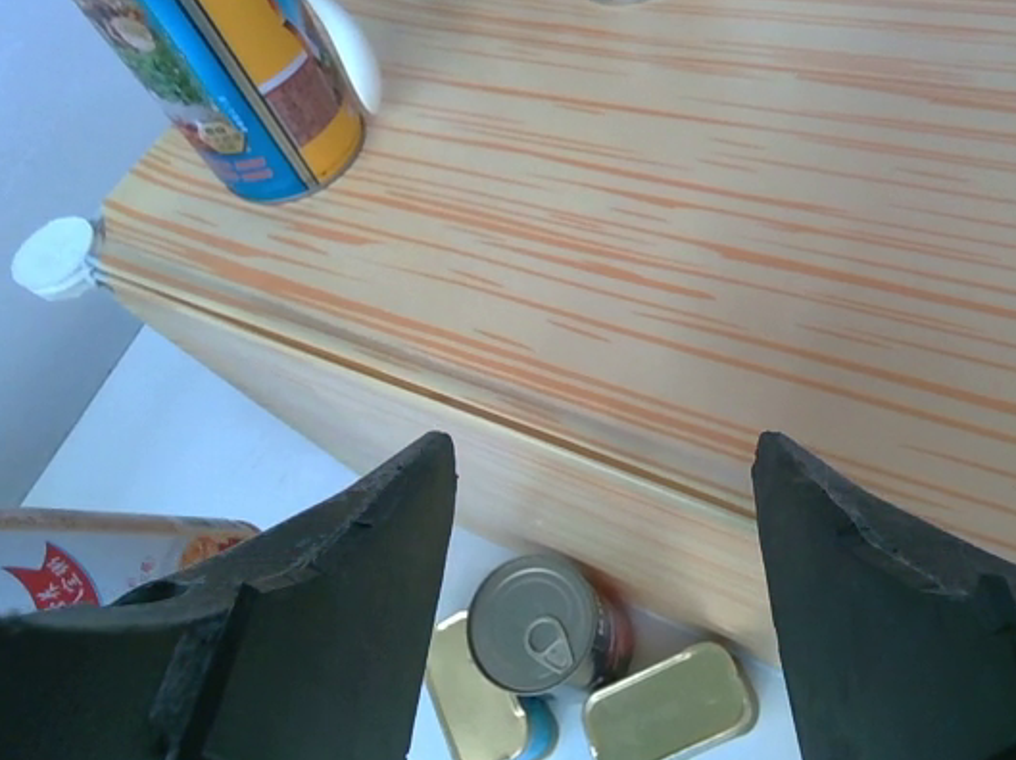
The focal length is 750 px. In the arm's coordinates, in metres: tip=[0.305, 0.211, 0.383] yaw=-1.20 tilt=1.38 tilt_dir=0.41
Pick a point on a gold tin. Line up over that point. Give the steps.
Gold tin: pixel (688, 703)
Spot straight below the gripper: (737, 651)
Offset right in the image ≈ -0.029 m
Offset up in the image ≈ -0.030 m
Image right, in the arm's axes = (cos(yaw), sin(yaw)) = (cos(-1.20), sin(-1.20)) = (0.362, -0.932)
Image up, in the arm's axes = (-sin(yaw), cos(yaw)) = (0.932, 0.362)
Move = offset right × image right + offset up × image up = -0.029 × (0.362, -0.932) + (-0.030) × (0.932, 0.362) = (-0.038, 0.016) m
Goal = tip + move = (0.305, 0.211) + (-0.038, 0.016) = (0.267, 0.227) m
Distance to move = √((-0.038)² + 0.016²) = 0.041 m
Already lined up (within 0.02 m)? 0.041 ≥ 0.02, so no
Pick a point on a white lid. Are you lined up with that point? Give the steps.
White lid: pixel (52, 265)
Spot straight below the gripper: (737, 651)
Offset right in the image ≈ -0.243 m
Offset up in the image ≈ 0.122 m
Image right, in the arm's axes = (cos(yaw), sin(yaw)) = (cos(-1.20), sin(-1.20)) = (0.362, -0.932)
Image up, in the arm's axes = (-sin(yaw), cos(yaw)) = (0.932, 0.362)
Move = offset right × image right + offset up × image up = -0.243 × (0.362, -0.932) + 0.122 × (0.932, 0.362) = (0.026, 0.271) m
Goal = tip + move = (0.305, 0.211) + (0.026, 0.271) = (0.331, 0.482) m
Distance to move = √(0.026² + 0.271²) = 0.272 m
Lined up (within 0.02 m)? 0.272 ≥ 0.02, so no
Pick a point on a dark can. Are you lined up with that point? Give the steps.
Dark can: pixel (548, 630)
Spot straight below the gripper: (737, 651)
Offset right in the image ≈ -0.097 m
Offset up in the image ≈ 0.005 m
Image right, in the arm's axes = (cos(yaw), sin(yaw)) = (cos(-1.20), sin(-1.20)) = (0.362, -0.932)
Image up, in the arm's axes = (-sin(yaw), cos(yaw)) = (0.932, 0.362)
Move = offset right × image right + offset up × image up = -0.097 × (0.362, -0.932) + 0.005 × (0.932, 0.362) = (-0.030, 0.092) m
Goal = tip + move = (0.305, 0.211) + (-0.030, 0.092) = (0.275, 0.303) m
Distance to move = √((-0.030)² + 0.092²) = 0.097 m
Lined up (within 0.02 m)? 0.097 ≥ 0.02, so no
